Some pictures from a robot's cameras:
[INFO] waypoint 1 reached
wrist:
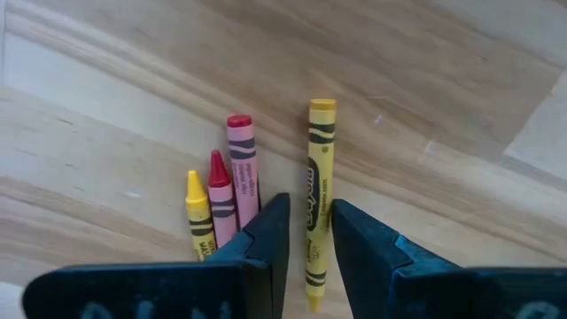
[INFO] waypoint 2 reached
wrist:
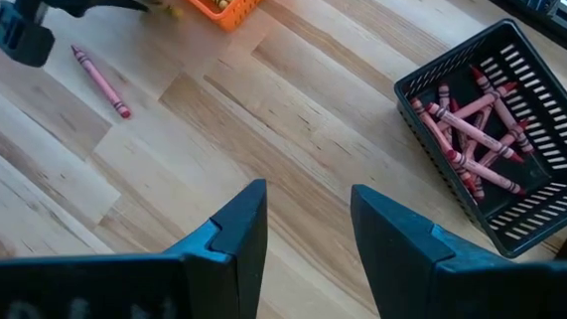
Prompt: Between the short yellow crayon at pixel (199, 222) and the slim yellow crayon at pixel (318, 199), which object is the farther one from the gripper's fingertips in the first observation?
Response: The short yellow crayon

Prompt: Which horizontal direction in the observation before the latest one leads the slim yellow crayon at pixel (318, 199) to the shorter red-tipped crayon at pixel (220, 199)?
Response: Left

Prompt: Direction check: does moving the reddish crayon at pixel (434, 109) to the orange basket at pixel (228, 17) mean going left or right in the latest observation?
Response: Left

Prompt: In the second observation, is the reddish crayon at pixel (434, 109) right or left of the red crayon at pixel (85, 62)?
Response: Right

